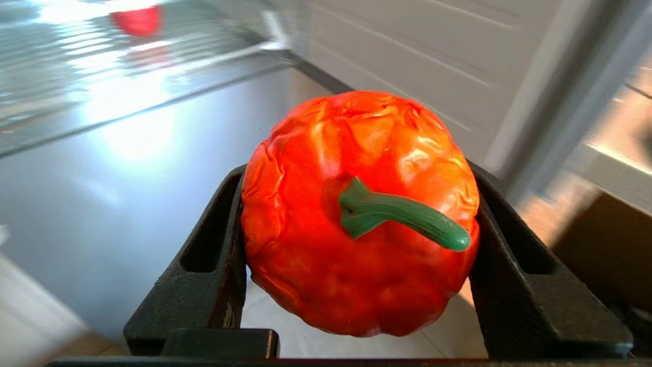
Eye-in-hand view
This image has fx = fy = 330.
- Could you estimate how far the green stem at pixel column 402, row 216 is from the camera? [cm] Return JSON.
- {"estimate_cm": 7.3}
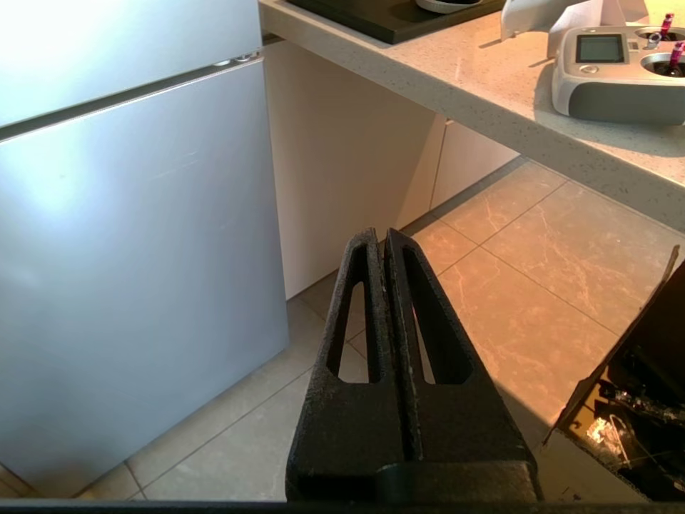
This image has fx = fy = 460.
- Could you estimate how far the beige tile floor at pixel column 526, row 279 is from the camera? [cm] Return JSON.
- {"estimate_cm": 136.9}
